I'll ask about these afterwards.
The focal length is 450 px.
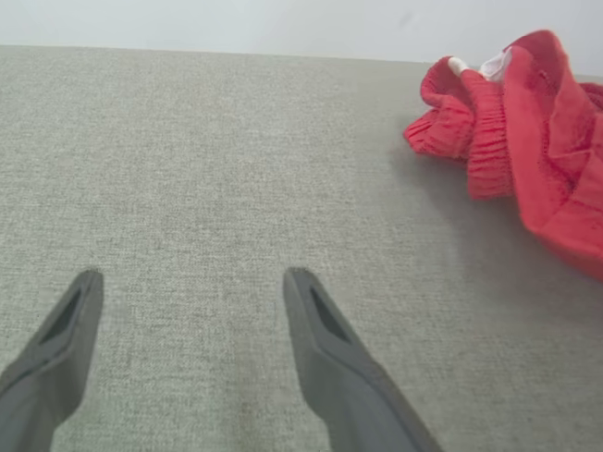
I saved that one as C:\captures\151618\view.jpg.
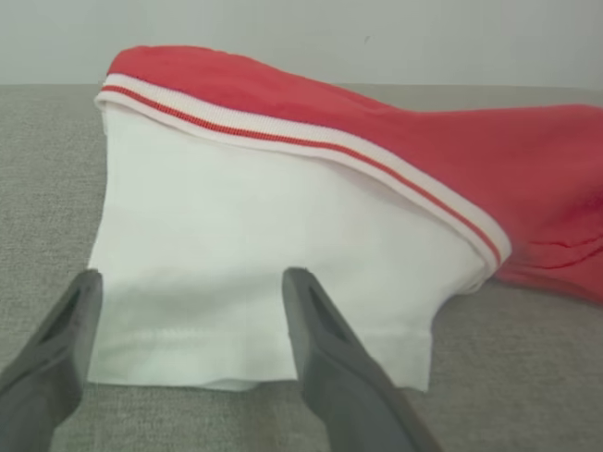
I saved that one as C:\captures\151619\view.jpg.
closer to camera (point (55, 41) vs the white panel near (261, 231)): white panel near (261, 231)
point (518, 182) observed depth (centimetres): 19.1
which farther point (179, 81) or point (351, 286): point (179, 81)
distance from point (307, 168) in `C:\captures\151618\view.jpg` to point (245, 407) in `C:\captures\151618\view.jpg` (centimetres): 13.8
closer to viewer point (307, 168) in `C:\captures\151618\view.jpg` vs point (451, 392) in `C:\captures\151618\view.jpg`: point (451, 392) in `C:\captures\151618\view.jpg`
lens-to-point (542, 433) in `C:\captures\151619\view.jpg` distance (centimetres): 15.1
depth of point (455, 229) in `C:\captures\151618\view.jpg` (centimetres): 23.1
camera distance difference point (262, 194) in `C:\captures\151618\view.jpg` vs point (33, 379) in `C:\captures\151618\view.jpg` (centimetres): 15.8
